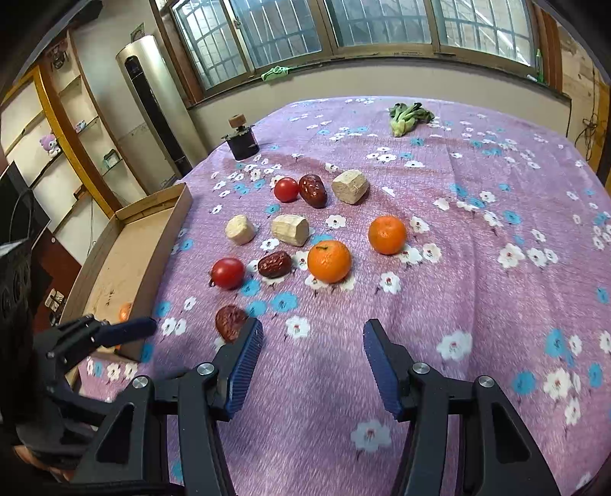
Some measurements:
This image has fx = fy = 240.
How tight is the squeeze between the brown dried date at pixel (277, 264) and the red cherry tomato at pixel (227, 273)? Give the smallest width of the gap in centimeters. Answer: 1.6
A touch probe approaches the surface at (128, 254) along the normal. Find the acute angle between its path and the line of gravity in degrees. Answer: 6
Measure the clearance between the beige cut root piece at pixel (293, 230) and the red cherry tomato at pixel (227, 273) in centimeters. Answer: 4.3
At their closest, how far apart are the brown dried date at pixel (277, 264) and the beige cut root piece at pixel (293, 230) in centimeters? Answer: 1.8
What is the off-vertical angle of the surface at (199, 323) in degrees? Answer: 90
